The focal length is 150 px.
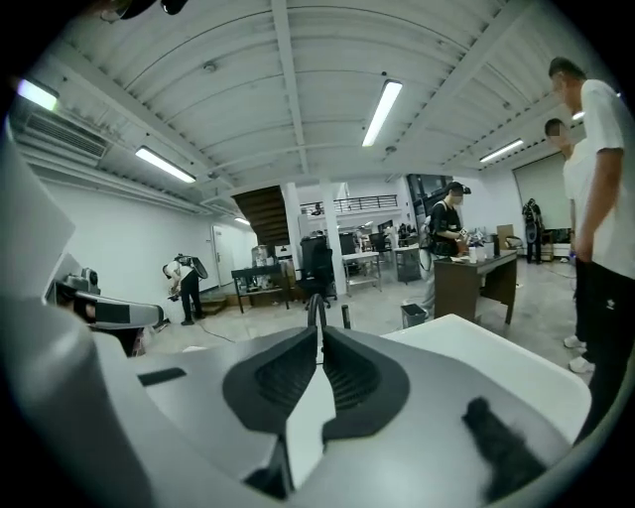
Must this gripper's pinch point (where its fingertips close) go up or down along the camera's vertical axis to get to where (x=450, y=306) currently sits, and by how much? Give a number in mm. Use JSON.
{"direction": "down", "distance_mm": 418}

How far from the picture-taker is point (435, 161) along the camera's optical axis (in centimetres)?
299.5

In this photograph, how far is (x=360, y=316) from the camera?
205.1cm

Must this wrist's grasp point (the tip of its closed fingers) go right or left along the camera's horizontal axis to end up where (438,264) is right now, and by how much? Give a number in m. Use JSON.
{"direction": "right", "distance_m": 1.077}

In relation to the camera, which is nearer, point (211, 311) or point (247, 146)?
point (247, 146)

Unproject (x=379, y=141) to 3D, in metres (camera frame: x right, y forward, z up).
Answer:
(1.148, 2.419, 2.182)

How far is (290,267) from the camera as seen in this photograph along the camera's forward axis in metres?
3.423

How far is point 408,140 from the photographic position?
2098mm

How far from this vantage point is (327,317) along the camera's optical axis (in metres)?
2.188

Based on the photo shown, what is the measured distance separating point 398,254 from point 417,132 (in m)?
2.505

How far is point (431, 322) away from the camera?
63.6cm

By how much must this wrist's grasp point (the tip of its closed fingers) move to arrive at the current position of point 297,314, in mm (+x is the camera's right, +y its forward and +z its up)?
(-399, 2363, -1002)

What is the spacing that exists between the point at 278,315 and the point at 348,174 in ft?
11.007

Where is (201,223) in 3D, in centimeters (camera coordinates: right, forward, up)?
(-368.6, 390.5, 91.2)

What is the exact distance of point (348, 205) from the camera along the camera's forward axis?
197.96 inches

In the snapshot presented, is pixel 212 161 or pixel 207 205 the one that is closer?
pixel 212 161

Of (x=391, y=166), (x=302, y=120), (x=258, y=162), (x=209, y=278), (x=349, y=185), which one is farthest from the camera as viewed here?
(x=349, y=185)

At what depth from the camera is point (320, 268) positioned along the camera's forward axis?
251.8 cm

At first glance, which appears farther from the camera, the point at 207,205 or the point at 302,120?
the point at 207,205

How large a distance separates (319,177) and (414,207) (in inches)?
135.39

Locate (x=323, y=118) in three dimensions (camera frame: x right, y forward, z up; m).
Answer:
(0.049, 1.796, 2.011)

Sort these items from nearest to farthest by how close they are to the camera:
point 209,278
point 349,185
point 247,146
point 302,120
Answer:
1. point 302,120
2. point 247,146
3. point 209,278
4. point 349,185

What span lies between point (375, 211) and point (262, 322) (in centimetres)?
462.7

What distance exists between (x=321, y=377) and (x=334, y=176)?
365.7 cm

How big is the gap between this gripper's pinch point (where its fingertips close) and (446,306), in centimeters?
158.3

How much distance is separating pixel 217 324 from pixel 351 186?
5.479 metres

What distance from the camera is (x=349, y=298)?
284.8 centimetres
